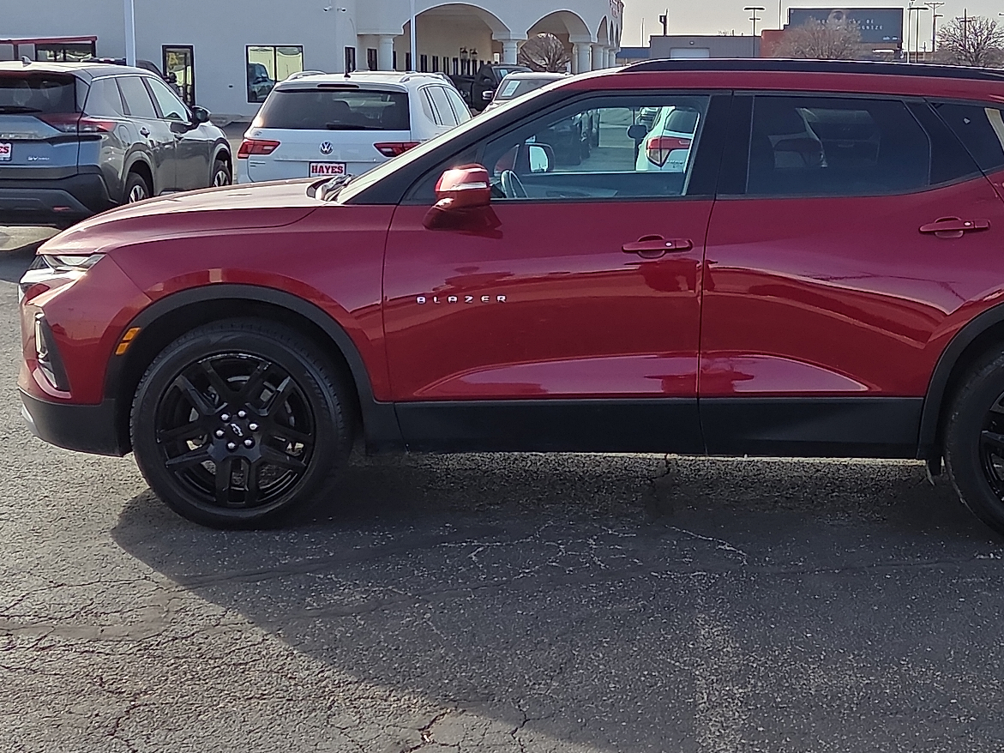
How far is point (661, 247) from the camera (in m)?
5.649
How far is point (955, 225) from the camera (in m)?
5.606
